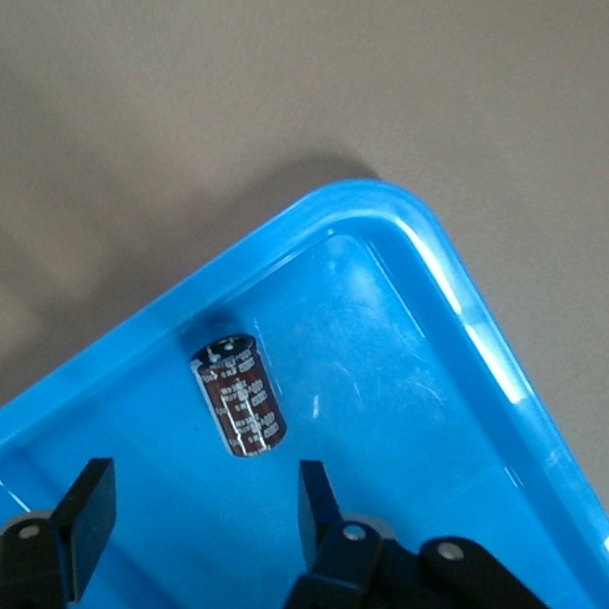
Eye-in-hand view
the tray camera distance (centimeters) = 24.0
true distance the tray at (403, 388) to the dark brown capacitor at (228, 366) (centimeters) = 9.1
longest extent of the dark brown capacitor (centimeters) = 5.1
